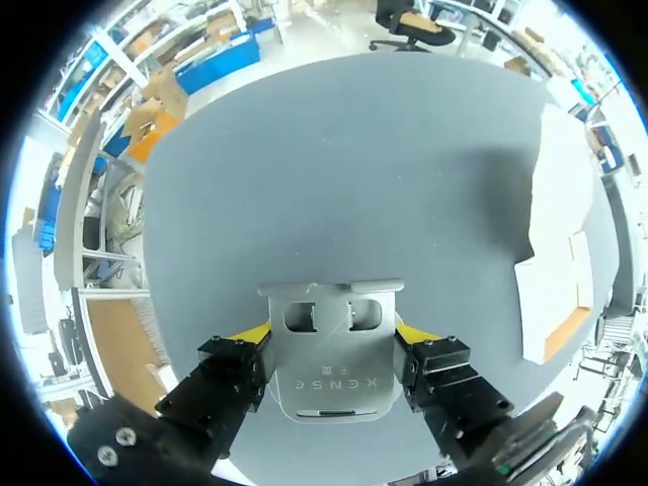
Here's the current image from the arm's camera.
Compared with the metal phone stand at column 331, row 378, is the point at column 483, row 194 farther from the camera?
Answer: yes
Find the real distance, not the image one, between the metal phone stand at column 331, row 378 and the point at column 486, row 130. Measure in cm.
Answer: 38.6 centimetres
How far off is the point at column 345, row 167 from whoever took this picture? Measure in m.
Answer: 0.237 metres
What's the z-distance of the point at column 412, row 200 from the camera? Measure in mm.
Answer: 227 millimetres
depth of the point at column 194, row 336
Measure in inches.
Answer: 8.6 inches
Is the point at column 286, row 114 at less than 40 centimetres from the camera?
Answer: yes
